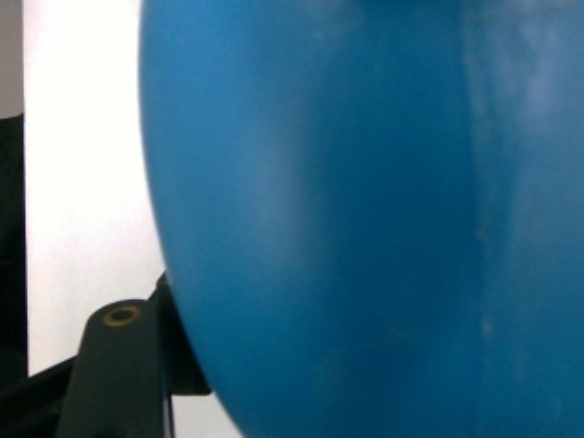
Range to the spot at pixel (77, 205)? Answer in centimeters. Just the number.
22.3
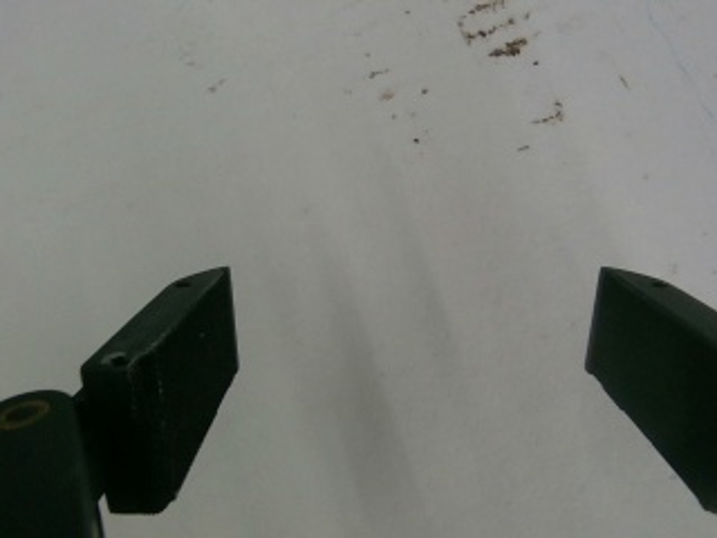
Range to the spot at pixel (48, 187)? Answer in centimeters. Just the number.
18.7
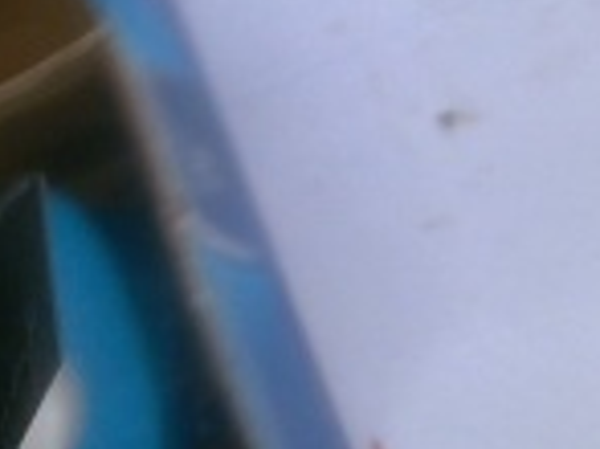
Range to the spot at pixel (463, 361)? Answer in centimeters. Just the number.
35.2
